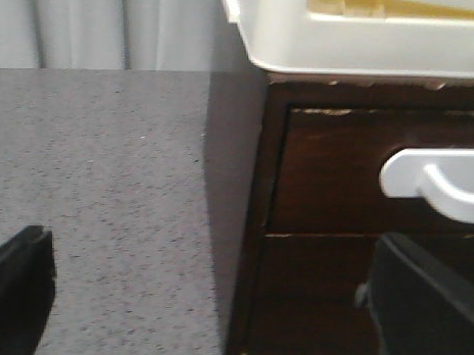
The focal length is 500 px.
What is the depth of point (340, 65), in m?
0.250
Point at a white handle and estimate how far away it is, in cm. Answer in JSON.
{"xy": [471, 185], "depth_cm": 27.2}
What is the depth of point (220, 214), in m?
0.389
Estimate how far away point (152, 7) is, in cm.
71.1
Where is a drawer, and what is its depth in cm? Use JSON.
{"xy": [336, 149], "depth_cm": 26.4}
